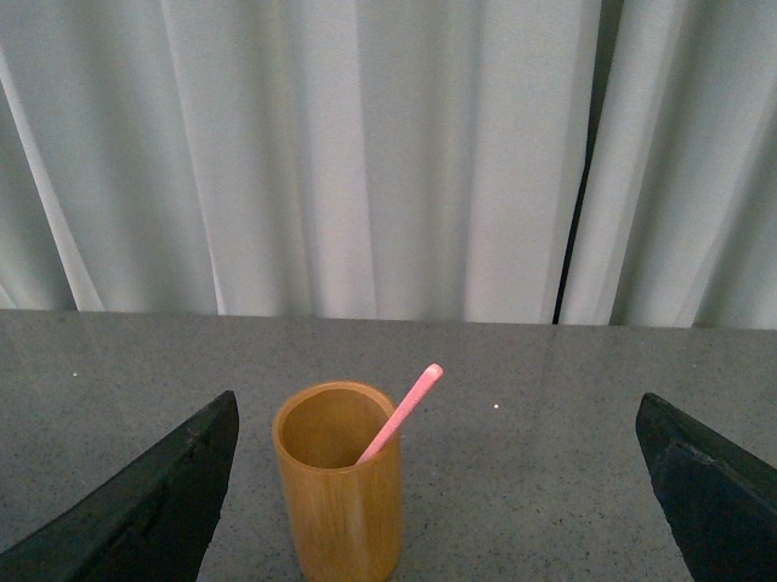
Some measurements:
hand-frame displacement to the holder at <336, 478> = left 0.039m, down 0.160m and forward 0.112m
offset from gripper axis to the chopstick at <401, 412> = left 0.002m and down 0.110m
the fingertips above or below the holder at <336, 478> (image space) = above
